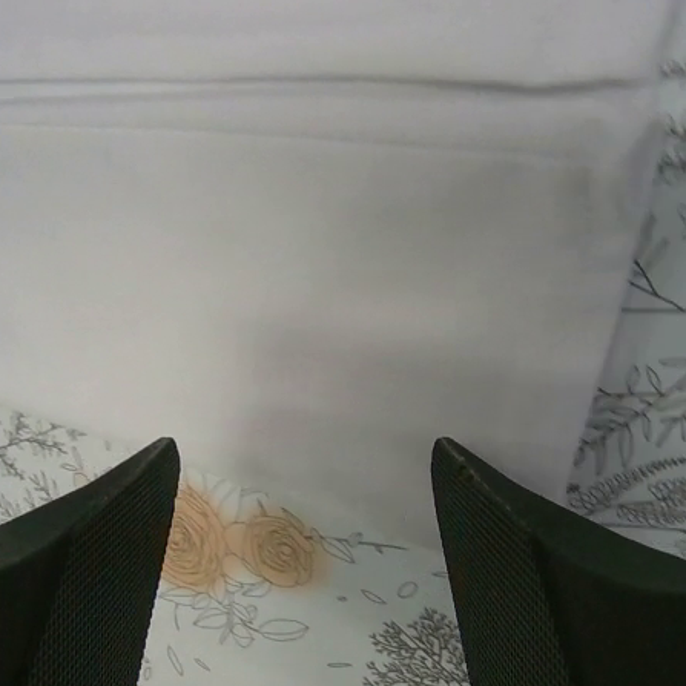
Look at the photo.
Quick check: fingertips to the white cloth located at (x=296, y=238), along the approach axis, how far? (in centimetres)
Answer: Around 5.7cm.
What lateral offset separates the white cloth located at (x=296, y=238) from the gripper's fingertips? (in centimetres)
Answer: Left: 0.2cm.
